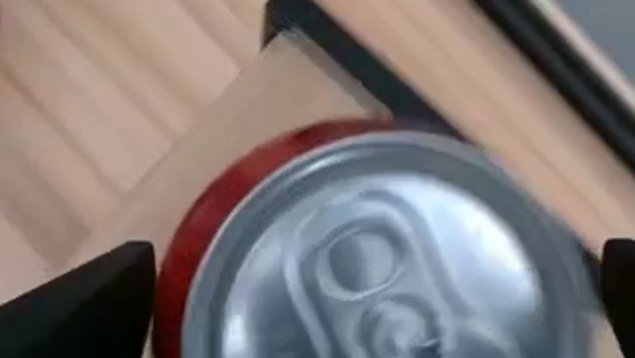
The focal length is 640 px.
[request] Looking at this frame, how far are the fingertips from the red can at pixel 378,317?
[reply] 13 mm
